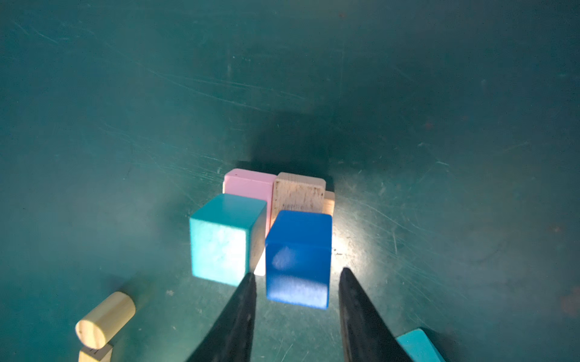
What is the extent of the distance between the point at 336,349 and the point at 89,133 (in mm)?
261

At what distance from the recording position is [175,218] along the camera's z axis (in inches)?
6.58

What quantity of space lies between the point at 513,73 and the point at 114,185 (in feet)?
0.916

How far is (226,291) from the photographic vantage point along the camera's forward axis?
0.578ft

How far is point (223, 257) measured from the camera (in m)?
0.094

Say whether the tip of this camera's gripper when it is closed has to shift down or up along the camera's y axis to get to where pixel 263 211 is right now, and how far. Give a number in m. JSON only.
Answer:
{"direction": "up", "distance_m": 0.029}

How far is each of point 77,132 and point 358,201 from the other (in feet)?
0.739

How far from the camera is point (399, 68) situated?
0.376 ft

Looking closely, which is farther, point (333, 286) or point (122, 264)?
point (122, 264)

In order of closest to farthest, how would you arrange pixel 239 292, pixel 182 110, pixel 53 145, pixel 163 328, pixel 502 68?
1. pixel 239 292
2. pixel 502 68
3. pixel 182 110
4. pixel 53 145
5. pixel 163 328

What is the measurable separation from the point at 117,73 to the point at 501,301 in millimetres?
303

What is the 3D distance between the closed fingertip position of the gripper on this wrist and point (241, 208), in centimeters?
4.1

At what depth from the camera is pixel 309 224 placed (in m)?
0.098

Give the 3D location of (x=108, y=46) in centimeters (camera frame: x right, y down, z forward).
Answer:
(-12.9, -7.9, 14.2)

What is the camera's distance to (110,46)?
0.142 metres

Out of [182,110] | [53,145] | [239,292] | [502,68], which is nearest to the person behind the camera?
[239,292]

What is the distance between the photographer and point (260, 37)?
0.124 metres

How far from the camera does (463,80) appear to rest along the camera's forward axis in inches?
4.35

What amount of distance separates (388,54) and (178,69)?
0.437 feet

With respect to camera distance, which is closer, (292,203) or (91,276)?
(292,203)

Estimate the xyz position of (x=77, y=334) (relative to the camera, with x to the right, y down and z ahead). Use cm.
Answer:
(-18.6, 13.7, 17.7)

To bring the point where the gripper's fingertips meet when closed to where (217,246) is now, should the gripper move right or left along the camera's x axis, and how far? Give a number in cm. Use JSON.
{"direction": "left", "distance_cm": 3.3}

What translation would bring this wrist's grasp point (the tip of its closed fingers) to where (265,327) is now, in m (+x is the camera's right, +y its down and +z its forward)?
(-0.022, 0.081, 0.084)

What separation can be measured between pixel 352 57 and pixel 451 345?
0.203 metres

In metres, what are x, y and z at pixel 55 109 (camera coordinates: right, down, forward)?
(-0.190, -0.043, 0.163)

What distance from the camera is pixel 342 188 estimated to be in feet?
0.448

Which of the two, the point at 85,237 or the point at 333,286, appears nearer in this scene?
the point at 333,286
